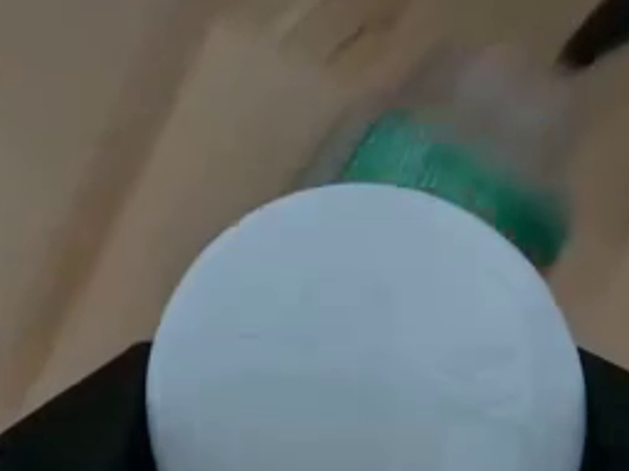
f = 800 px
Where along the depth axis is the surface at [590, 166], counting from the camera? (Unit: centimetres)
About 24.7 cm from the camera.
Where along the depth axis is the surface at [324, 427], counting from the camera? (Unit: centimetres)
About 8.6 cm from the camera.
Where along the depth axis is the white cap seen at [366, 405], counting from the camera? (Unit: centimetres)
About 8.7 cm from the camera.
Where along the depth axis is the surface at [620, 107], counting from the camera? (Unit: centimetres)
About 24.8 cm from the camera.
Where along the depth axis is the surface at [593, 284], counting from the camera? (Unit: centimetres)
About 24.7 cm from the camera.
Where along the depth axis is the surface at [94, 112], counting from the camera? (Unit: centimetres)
About 22.2 cm from the camera.
